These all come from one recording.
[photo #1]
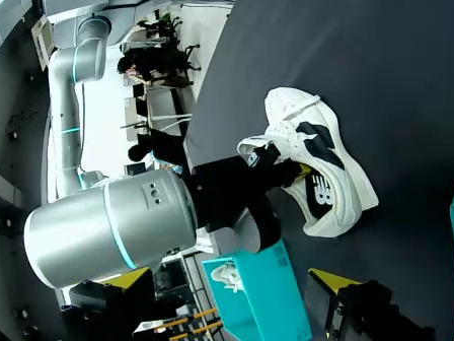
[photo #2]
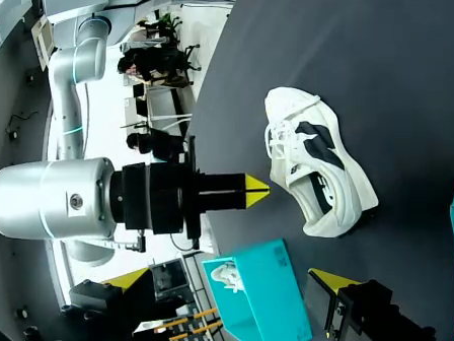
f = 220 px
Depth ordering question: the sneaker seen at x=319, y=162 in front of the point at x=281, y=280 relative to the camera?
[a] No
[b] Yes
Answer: b
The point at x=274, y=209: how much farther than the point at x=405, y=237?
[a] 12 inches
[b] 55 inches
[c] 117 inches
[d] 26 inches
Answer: a
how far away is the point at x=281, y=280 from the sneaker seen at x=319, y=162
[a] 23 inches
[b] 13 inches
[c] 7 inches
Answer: b
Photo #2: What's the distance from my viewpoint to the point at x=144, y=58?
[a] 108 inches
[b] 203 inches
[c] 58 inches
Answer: a
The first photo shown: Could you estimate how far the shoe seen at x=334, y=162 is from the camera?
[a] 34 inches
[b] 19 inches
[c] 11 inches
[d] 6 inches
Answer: c
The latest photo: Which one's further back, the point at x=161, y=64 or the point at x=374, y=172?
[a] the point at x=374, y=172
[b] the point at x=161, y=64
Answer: b
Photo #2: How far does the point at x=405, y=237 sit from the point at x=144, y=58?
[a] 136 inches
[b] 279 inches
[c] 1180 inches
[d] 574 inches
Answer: a
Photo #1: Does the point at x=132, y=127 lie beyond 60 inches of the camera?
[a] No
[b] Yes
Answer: b
